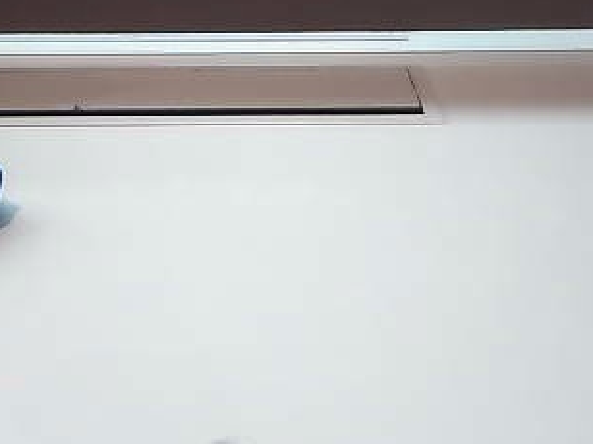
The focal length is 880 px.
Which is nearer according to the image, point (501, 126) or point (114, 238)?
point (114, 238)

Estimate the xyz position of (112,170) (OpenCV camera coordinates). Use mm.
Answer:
(-114, -32, 545)

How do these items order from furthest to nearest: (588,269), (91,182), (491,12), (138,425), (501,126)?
(491,12), (501,126), (91,182), (588,269), (138,425)

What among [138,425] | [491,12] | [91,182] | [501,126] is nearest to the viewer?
[138,425]

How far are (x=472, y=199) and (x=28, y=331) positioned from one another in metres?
0.257

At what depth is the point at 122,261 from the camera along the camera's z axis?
0.453m

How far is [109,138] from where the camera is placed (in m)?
0.586

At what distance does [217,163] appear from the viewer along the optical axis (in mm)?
553

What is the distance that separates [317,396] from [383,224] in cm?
14.4

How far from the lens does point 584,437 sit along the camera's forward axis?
0.347 meters

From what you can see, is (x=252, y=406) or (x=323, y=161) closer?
(x=252, y=406)

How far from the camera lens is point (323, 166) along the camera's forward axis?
54.8 cm

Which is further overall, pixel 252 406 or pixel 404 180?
pixel 404 180

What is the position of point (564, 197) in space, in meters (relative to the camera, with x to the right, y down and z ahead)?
(0.156, -0.014, 0.516)

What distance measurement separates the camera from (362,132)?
1.956 ft

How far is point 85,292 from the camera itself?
42.9 cm

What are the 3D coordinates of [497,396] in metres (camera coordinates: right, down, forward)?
(0.081, 0.070, 0.366)

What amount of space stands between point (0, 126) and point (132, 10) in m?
0.168

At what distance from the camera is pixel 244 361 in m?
0.384

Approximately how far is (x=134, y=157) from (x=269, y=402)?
248 millimetres

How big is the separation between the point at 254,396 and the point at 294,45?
43.7 centimetres

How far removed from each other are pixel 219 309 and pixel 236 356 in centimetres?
3.5

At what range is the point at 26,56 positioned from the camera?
2.397ft
